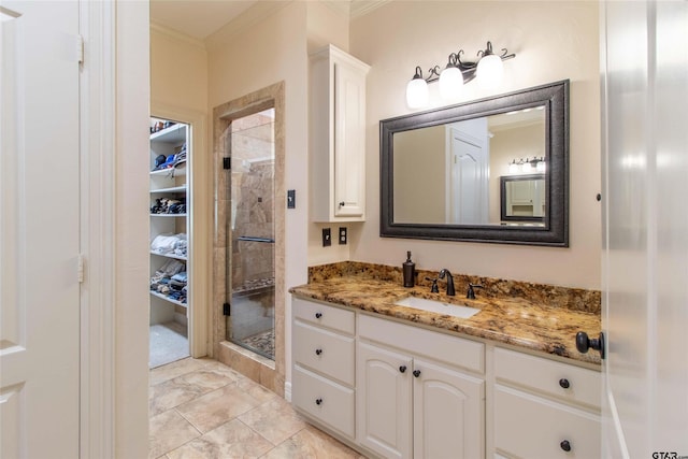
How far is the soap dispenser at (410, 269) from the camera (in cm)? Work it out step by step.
Edges: (408, 250), (410, 287)
Actual size ≈ 23.7 cm
Size in the image = sqrt((410 - 408)^2 + (287 - 250)^2) = 37 px
Focal length ≈ 330 px
Depth = focal length * actual size / size in the image = 330 * 23.7 / 37 = 211.4 cm
